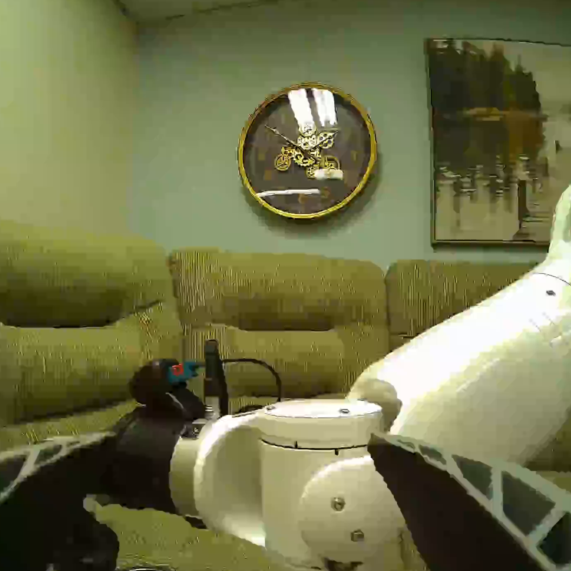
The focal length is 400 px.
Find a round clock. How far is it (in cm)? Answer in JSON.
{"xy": [309, 142], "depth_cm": 169.0}
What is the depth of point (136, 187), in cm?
197.3
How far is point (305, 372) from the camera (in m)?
1.191
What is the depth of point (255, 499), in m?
0.255
